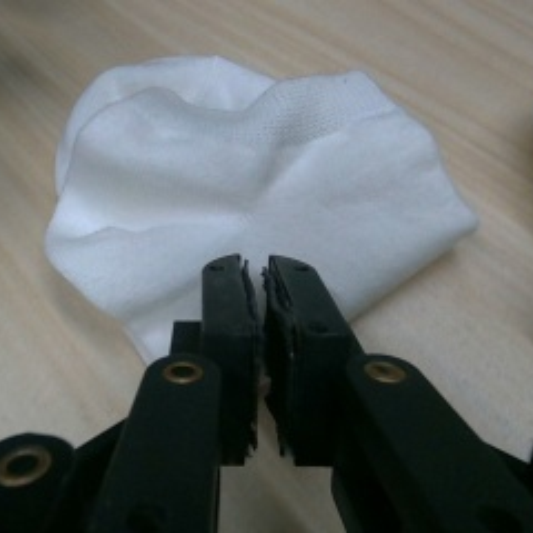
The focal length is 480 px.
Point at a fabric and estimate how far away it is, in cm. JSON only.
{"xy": [220, 161], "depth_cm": 9.6}
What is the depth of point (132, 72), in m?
0.128
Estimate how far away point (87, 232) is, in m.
0.103
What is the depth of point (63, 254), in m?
0.098
